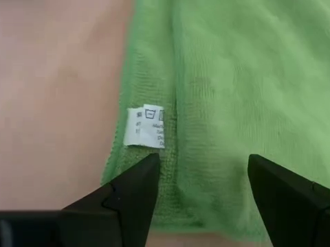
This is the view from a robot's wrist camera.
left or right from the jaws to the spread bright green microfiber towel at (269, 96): right
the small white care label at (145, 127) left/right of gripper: left
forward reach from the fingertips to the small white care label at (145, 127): 0.6 cm
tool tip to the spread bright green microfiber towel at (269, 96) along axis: 3.3 cm
